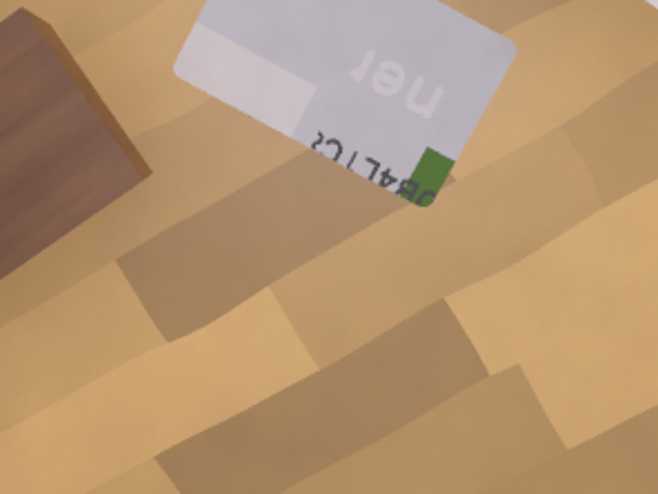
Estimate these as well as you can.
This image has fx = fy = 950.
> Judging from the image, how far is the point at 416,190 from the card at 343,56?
About 45 millimetres.
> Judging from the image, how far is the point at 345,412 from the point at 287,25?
About 117 millimetres.
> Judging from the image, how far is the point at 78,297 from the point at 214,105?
About 70 millimetres.
